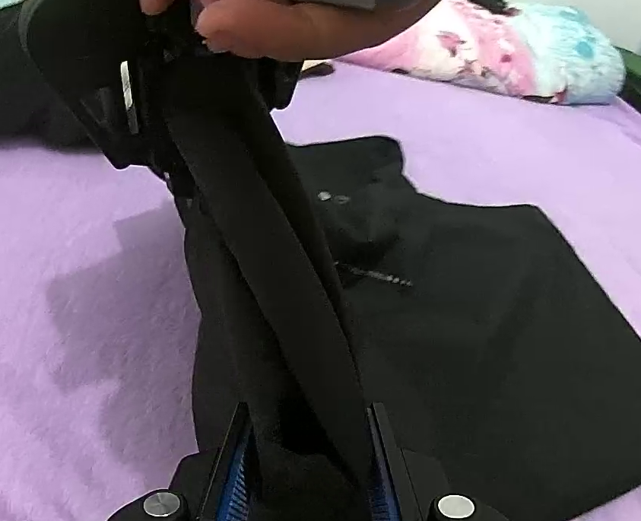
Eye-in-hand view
Give me the range from the camera to the large black garment at x=512, y=347.
[A] 41 centimeters [B] 14 centimeters [C] 8 centimeters [D] 24 centimeters
Answer: [A] 41 centimeters
Give me the range from the camera to point x=630, y=249.
[A] 131 centimeters [B] 258 centimeters [C] 66 centimeters [D] 33 centimeters
Answer: [C] 66 centimeters
Give me the range from the camera to point x=570, y=0.
[A] 131 centimeters [B] 545 centimeters [C] 267 centimeters
Answer: [A] 131 centimeters
